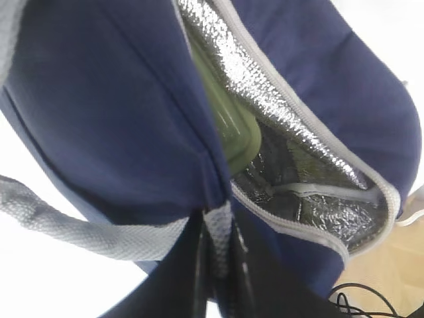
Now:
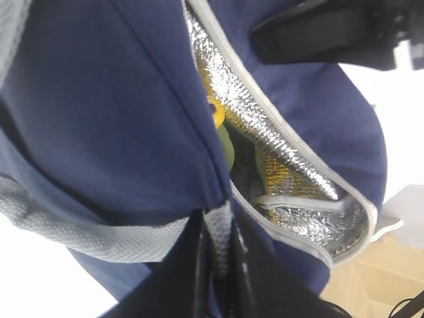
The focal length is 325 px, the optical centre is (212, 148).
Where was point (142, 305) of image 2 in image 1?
on the gripper
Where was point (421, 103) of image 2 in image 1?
out of view
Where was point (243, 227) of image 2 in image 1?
on the gripper
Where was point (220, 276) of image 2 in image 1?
on the gripper
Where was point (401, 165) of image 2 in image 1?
out of view
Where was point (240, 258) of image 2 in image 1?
on the gripper
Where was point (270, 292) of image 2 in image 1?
on the gripper
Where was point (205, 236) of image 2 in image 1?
on the gripper
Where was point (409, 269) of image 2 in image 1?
out of view
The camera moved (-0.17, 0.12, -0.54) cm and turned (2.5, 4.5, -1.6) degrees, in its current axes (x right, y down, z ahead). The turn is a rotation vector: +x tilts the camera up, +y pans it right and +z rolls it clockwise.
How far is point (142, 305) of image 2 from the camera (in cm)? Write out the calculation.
In image 1: it moves with the camera, so can't triangulate
Estimated depth ≈ 6.4 cm
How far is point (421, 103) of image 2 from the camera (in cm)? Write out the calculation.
In image 1: out of view, so can't triangulate
Estimated depth ≈ 49.1 cm
